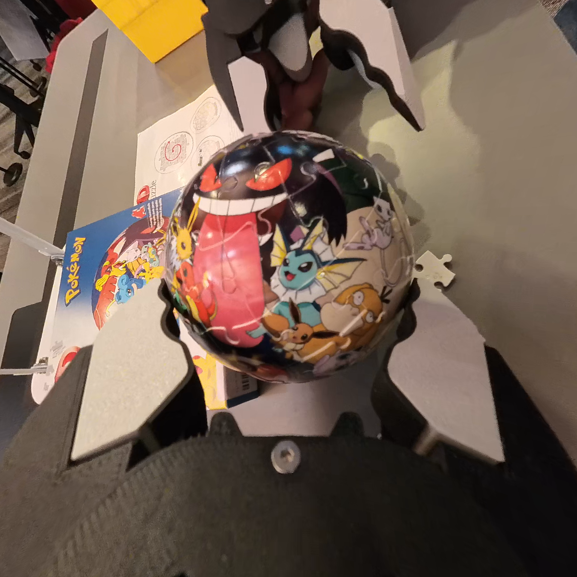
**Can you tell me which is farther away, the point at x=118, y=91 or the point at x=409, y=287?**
point at x=118, y=91

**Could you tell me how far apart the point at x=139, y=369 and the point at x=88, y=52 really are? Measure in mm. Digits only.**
783

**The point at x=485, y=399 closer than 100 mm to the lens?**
yes

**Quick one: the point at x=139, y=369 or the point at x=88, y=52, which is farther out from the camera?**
point at x=88, y=52

